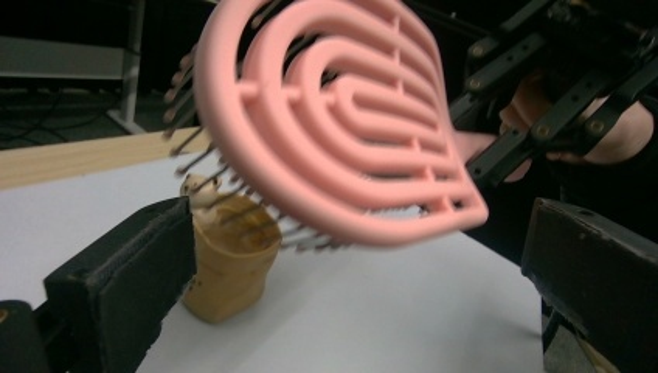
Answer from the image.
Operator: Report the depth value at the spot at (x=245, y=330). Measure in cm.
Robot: 27.6
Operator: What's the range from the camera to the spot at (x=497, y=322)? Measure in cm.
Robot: 40.7
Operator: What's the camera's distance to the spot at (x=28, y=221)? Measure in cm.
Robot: 28.5
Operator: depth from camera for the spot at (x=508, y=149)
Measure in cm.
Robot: 15.2
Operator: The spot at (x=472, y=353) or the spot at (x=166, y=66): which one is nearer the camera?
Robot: spot at (x=472, y=353)
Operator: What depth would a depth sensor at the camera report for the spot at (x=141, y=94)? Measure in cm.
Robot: 210.3
